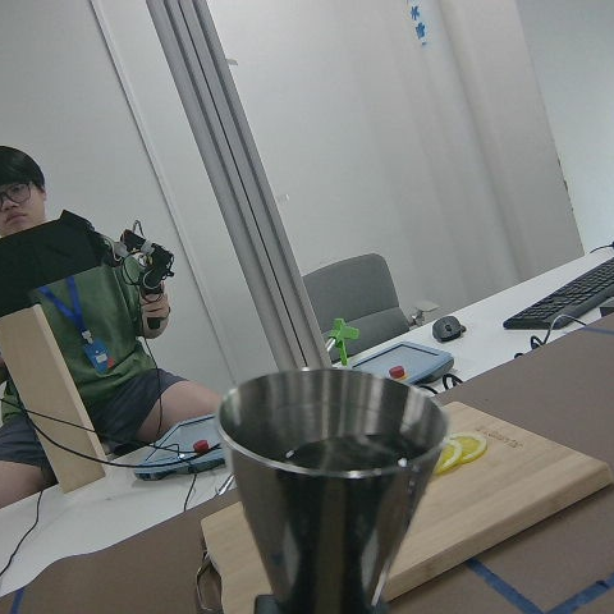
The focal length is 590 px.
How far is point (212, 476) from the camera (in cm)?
106.1
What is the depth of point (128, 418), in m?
1.549
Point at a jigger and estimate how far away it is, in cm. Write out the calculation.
Pixel: (322, 498)
Edge pixels: (238, 491), (424, 491)
Size in the image = 424 − 238 = 186 px
True size ≈ 5.6 cm
Depth = focal length × true size / size in the image = 590 × 5.6 / 186 = 17.8 cm
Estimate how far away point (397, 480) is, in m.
0.165
